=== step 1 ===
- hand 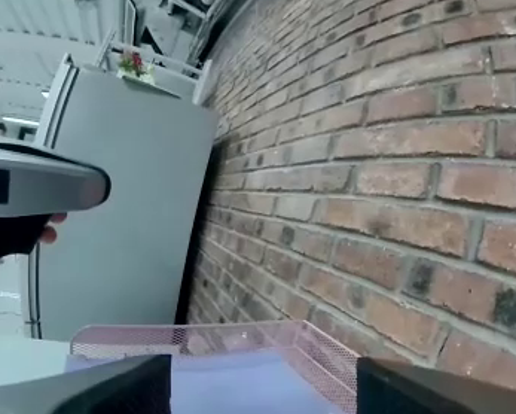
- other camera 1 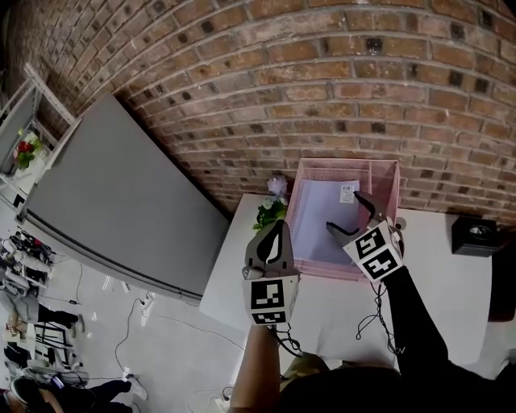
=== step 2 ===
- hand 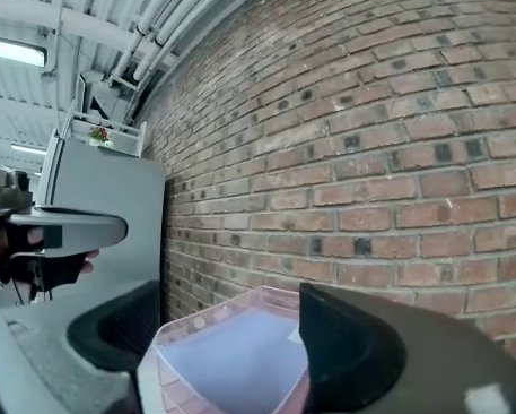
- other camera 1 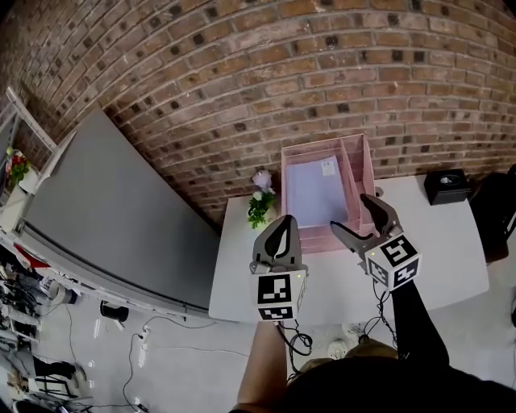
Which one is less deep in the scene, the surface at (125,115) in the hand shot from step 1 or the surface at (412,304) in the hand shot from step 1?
the surface at (412,304) in the hand shot from step 1

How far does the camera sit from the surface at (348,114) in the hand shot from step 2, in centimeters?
38.7 cm

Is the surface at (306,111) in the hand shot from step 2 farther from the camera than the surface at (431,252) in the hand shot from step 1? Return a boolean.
true

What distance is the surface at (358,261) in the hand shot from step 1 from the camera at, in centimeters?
29.7 cm

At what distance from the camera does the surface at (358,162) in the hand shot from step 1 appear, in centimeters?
34.1 cm

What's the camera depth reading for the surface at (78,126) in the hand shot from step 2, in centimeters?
73.3 cm

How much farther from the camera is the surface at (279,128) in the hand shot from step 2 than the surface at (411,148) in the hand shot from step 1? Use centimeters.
22.8 cm

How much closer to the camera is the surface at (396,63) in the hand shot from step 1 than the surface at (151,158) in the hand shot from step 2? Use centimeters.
80.8 cm

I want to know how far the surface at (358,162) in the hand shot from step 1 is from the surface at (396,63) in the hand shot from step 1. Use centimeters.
18.3 cm

